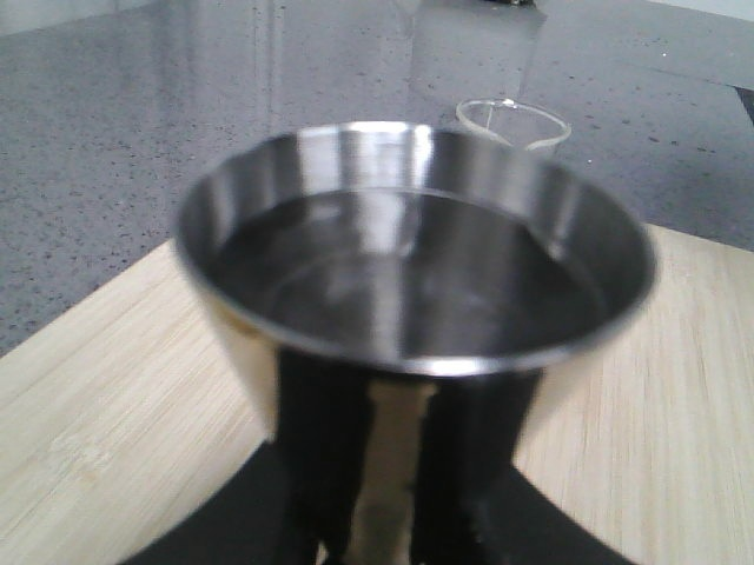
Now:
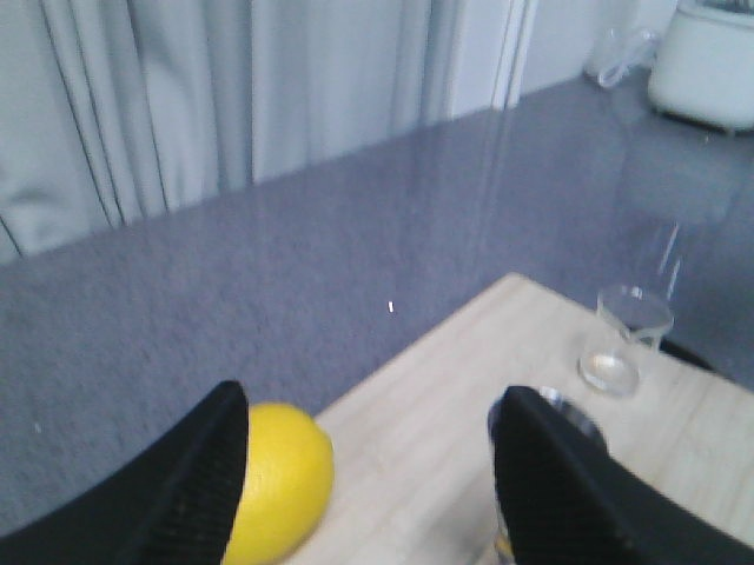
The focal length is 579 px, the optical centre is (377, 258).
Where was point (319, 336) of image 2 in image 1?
out of view
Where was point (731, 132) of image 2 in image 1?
[514, 2]
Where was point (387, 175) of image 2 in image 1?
[112, 47]
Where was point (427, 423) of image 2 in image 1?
[191, 371]
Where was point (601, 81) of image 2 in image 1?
out of view
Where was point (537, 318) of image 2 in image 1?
hidden
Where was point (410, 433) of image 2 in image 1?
[155, 400]
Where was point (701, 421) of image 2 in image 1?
hidden
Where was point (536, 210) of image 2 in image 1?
[331, 75]
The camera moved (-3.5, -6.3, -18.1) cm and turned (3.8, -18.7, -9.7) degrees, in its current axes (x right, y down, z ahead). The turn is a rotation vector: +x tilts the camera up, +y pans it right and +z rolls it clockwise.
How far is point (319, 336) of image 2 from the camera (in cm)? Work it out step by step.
Match in image 1: out of view, so can't triangulate
Estimated depth ≈ 46.6 cm
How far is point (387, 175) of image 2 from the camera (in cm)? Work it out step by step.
Match in image 1: (112, 47)
Lens distortion: small
Without the rotation = (112, 47) rotated by (-3.8, 18.7, 9.7) degrees = (351, 82)
Disparity in y = 82 - 175 = -93 px
Pixels from centre = 82 - 258 = -176 px
Depth = (focal length · move down - pixels from centre · move ahead) / disparity = (579 · (-6.3) - (-176) · (-18.1)) / (-93) = (-3647.7 - 3185.6) / (-93) = -6833.3 / (-93) = 73.5 cm
